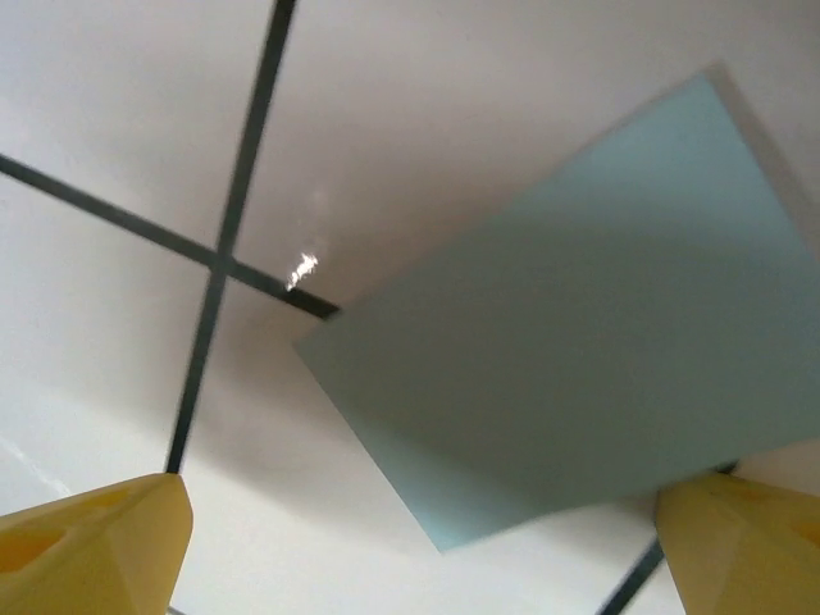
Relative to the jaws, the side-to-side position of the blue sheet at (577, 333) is 26 millimeters right.
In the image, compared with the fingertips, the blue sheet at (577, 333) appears higher.
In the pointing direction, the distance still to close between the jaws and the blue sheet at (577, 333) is 7 millimeters.
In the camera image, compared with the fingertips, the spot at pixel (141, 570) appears lower.
